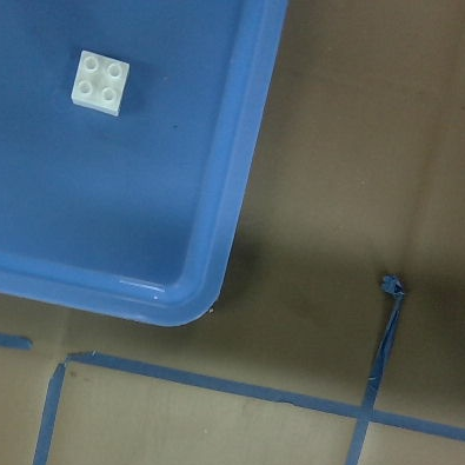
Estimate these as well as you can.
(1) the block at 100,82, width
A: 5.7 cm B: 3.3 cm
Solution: B
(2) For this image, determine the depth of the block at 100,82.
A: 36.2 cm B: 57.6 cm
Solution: A
